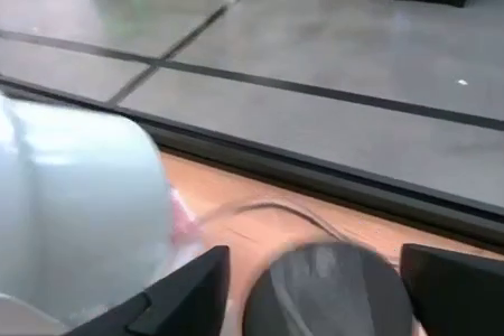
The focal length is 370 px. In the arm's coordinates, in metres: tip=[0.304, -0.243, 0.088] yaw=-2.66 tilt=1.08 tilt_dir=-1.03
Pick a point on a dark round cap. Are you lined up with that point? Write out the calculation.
Dark round cap: at (328, 319)
Where the gripper would land, going straight down: (320, 262)
Error right in the picture: about 0.001 m
Error up in the picture: about -0.019 m
Picture right, in the arm's axes = (cos(yaw), sin(yaw)) = (cos(-2.66), sin(-2.66)) = (-0.886, -0.463)
Picture up, in the arm's axes = (-sin(yaw), cos(yaw)) = (0.463, -0.886)
Move = error right * picture right + error up * picture up = 0.001 * (-0.886, -0.463) + (-0.019) * (0.463, -0.886) = (-0.010, 0.016) m
Target = tip + move = (0.304, -0.243) + (-0.010, 0.016) = (0.294, -0.227) m
Length of the move = sqrt((-0.010)^2 + 0.016^2) = 0.019 m
Lined up (within 0.02 m)? 0.019 < 0.02, so yes
